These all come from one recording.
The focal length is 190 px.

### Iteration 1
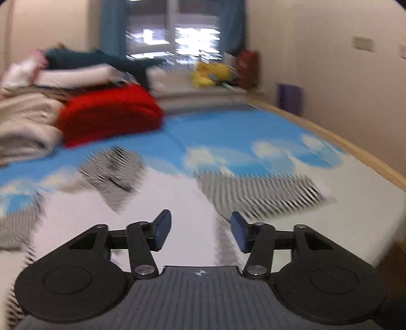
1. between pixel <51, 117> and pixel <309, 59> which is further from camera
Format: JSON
{"result": "pixel <309, 59>"}
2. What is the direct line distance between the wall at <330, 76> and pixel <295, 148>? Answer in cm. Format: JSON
{"result_cm": 79.6}
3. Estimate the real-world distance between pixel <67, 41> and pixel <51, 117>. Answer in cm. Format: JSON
{"result_cm": 72.6}
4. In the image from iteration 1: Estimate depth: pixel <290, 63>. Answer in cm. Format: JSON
{"result_cm": 128.0}

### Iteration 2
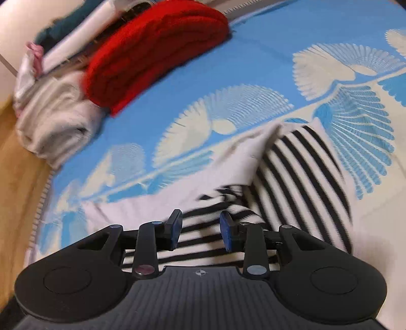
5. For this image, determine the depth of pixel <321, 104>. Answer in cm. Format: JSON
{"result_cm": 22.2}
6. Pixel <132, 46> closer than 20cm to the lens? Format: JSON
{"result": false}
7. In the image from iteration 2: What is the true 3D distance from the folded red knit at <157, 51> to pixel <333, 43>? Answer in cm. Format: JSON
{"result_cm": 51.3}
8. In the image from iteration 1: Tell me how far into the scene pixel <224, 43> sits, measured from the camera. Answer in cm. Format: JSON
{"result_cm": 172.9}
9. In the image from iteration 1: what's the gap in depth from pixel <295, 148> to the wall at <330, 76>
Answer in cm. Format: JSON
{"result_cm": 24.0}
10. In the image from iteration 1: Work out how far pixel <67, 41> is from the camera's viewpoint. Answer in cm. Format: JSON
{"result_cm": 90.1}
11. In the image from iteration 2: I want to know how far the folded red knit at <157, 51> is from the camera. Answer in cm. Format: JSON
{"result_cm": 52.4}
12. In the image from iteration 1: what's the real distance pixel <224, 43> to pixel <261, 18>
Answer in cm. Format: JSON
{"result_cm": 53.0}
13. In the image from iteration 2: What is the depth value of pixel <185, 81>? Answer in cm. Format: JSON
{"result_cm": 49.5}
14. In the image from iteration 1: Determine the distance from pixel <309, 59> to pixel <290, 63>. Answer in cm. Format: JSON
{"result_cm": 20.4}
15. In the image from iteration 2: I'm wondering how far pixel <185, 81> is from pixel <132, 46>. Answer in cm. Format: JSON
{"result_cm": 22.8}
